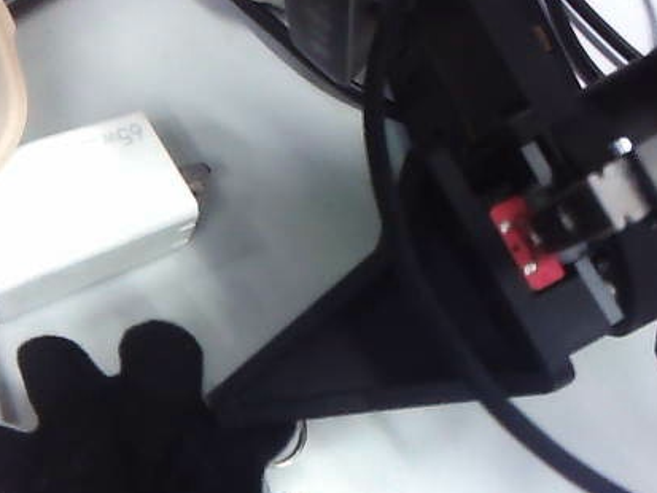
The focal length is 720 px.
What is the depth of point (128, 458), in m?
0.18
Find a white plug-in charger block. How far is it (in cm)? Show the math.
Location: (94, 199)
Opposite edges: (45, 139), (103, 279)
Size in pixels = sqrt((103 - 45)^2 + (279 - 139)^2) = 152 px
Actual size ≈ 4.7 cm
Distance = focal length * actual size / size in pixels = 720 * 4.7 / 152 = 22.3 cm
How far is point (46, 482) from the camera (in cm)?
17.5
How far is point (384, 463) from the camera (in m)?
0.25
